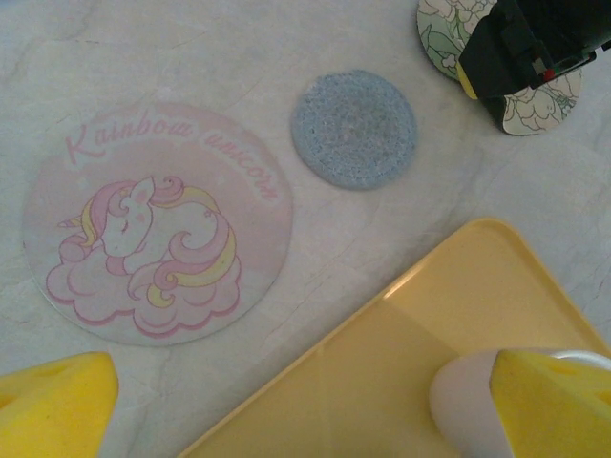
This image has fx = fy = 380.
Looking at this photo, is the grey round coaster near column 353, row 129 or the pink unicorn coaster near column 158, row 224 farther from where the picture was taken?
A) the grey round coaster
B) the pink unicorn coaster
A
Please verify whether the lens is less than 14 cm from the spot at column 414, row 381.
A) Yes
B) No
B
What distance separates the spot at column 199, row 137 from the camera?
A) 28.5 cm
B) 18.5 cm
A
